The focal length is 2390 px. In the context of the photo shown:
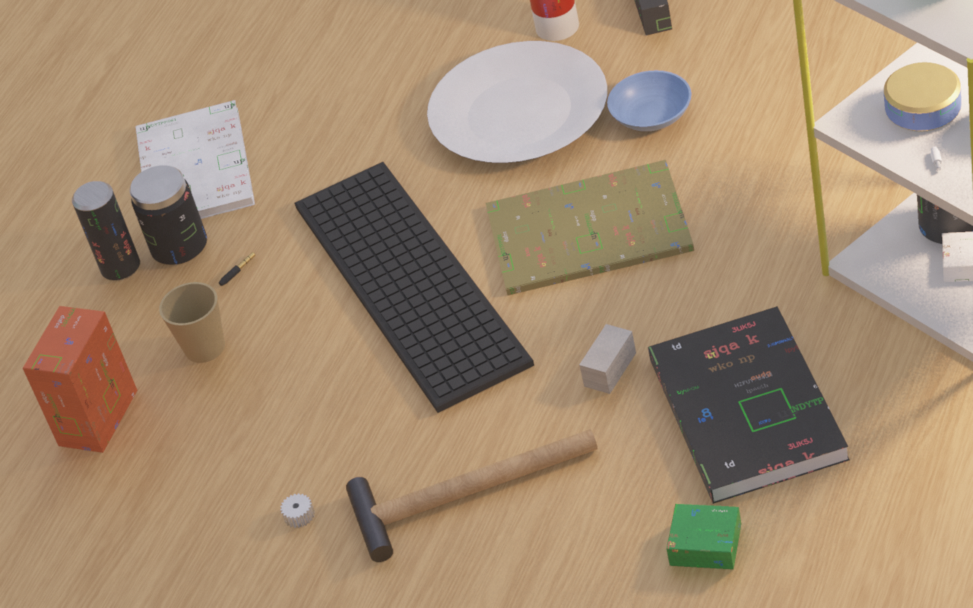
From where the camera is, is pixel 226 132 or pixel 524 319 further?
pixel 226 132

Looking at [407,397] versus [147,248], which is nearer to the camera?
[407,397]

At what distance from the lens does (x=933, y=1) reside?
2468 mm

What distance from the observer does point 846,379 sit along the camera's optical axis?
2744 millimetres

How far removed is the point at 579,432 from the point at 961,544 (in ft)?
1.480

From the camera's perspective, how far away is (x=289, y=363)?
114.93 inches

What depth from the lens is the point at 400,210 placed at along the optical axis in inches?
120.12

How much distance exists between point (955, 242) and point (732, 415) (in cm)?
35.3

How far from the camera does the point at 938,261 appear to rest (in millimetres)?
2828

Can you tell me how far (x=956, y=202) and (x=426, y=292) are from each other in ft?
2.266

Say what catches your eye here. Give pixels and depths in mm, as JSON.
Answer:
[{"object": "book", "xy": [588, 227], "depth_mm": 2977}]

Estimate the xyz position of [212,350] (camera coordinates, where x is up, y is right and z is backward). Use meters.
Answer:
(-0.057, -0.336, -2.935)

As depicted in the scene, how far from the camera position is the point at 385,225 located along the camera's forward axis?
3037 millimetres

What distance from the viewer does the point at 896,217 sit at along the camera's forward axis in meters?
2.890

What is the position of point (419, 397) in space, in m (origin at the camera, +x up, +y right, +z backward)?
(-0.111, -0.080, -2.842)

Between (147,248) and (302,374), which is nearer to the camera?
(302,374)

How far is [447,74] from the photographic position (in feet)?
10.550

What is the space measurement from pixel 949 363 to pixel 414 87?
887 mm
